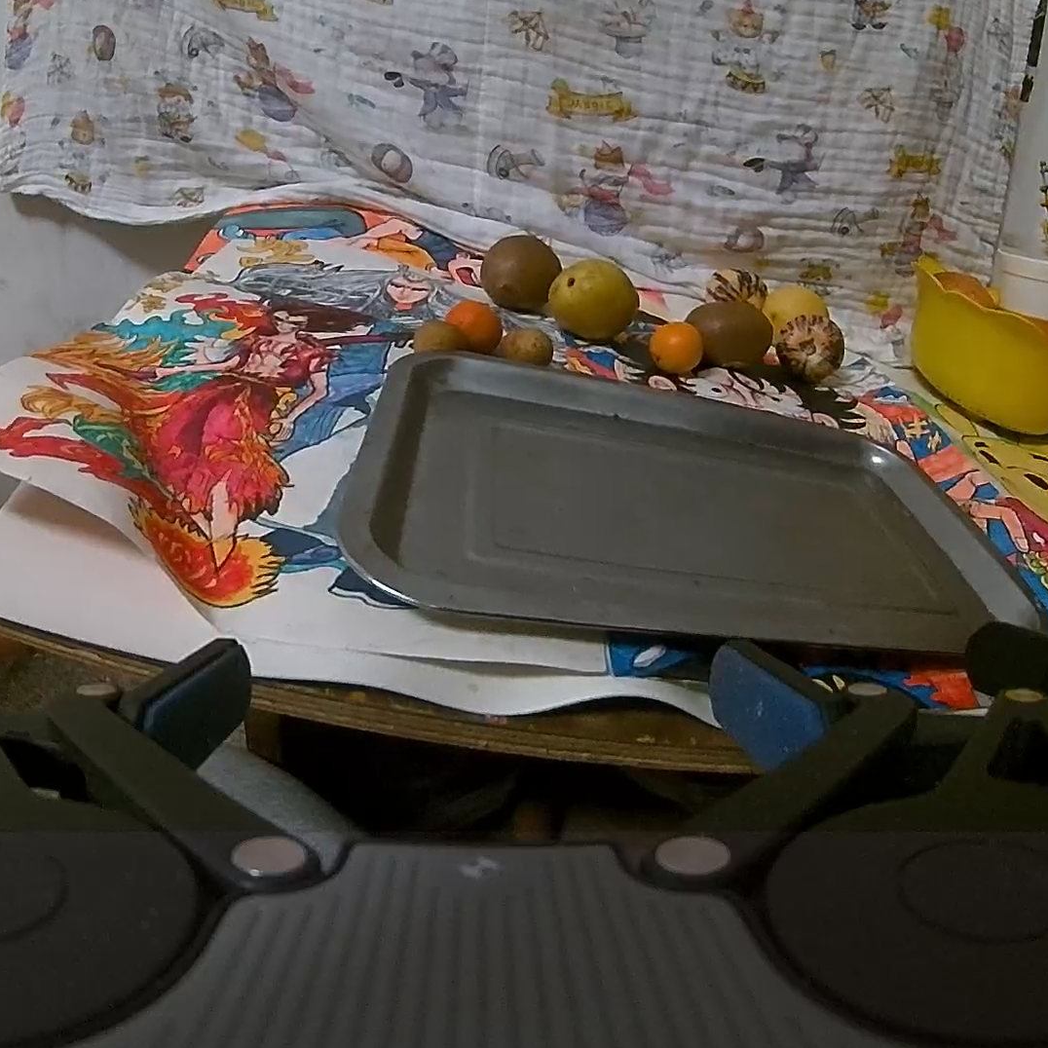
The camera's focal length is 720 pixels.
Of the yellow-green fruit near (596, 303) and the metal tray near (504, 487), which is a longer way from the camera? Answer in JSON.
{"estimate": "yellow-green fruit"}

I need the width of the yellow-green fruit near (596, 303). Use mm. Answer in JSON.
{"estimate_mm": 55}

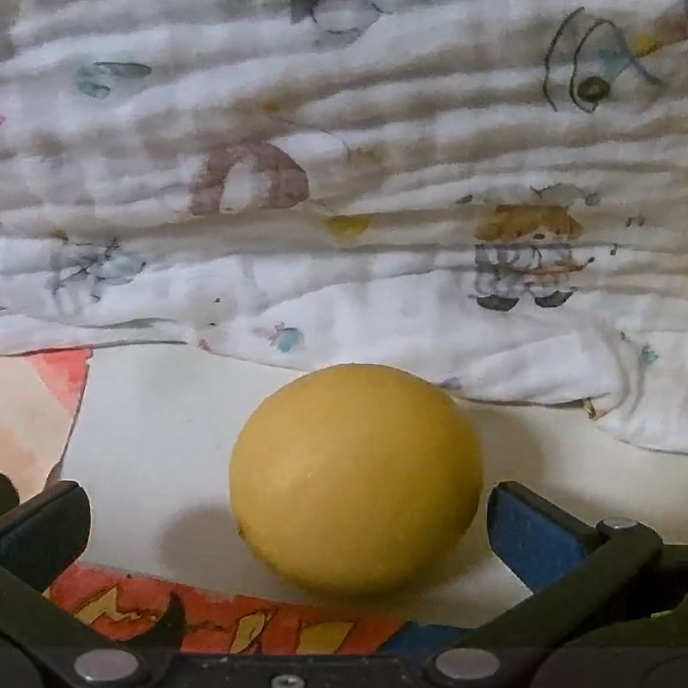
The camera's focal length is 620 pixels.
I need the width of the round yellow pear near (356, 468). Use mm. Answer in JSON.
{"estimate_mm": 56}

